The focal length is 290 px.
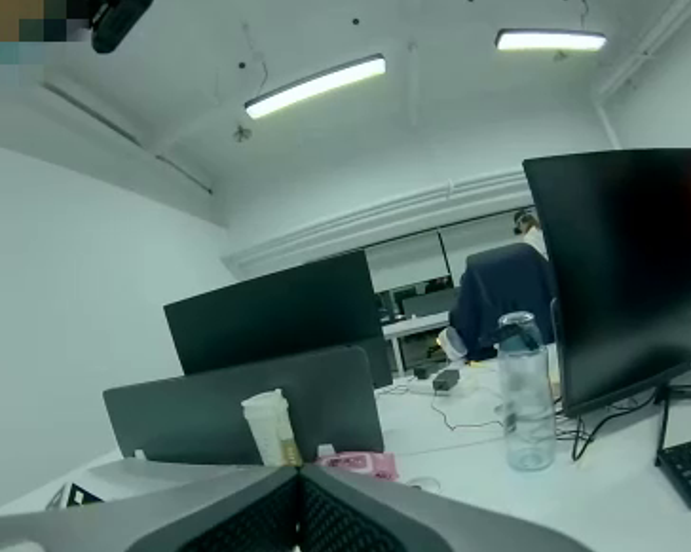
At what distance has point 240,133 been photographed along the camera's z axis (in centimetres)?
259.4

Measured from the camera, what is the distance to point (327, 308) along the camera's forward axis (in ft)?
2.390

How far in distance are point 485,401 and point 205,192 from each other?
4099 millimetres

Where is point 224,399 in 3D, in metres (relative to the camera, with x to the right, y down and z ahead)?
(-0.275, 0.281, 0.581)

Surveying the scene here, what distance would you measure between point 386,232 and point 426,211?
512 mm

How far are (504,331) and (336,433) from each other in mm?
373

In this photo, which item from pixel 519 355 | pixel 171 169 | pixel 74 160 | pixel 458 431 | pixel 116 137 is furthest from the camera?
pixel 171 169

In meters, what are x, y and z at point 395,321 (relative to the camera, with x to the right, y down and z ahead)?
(0.646, 0.566, 3.628)

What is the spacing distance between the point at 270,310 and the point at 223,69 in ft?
9.001

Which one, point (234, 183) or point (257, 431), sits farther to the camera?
point (234, 183)

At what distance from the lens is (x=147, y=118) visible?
2500 millimetres

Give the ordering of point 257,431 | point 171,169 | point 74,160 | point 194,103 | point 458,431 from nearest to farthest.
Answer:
point 257,431
point 458,431
point 74,160
point 194,103
point 171,169

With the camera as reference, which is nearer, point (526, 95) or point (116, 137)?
point (116, 137)

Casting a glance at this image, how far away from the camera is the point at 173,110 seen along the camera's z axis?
8.379 feet

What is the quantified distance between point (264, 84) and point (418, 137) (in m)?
1.808

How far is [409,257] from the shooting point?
367.8 cm

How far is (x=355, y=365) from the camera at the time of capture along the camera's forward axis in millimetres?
542

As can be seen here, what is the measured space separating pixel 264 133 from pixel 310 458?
361.7cm

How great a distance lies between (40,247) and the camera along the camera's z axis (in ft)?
3.963

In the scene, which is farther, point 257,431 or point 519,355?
point 257,431

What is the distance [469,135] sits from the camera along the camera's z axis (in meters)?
3.204

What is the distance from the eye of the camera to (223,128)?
3.036 m

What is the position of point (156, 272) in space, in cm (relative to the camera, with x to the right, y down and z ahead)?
(-164.5, -8.2, 221.0)
